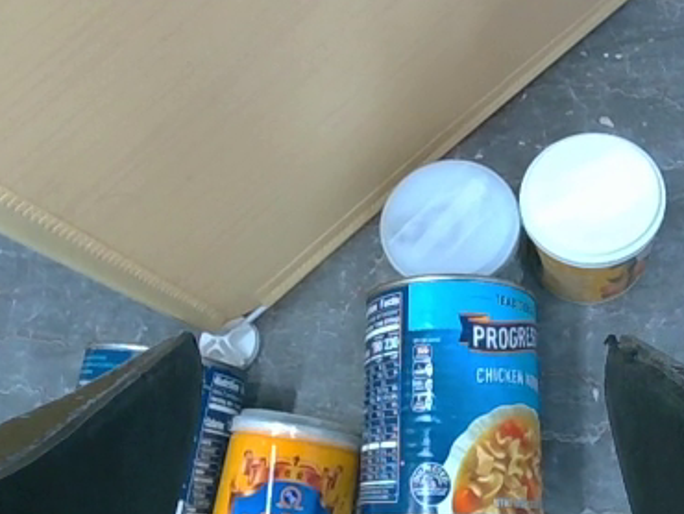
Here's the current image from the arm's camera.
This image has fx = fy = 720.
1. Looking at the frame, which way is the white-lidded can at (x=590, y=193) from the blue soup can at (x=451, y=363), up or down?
Up.
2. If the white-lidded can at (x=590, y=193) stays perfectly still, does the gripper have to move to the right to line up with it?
Yes.
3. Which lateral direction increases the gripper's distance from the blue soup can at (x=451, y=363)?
Left.
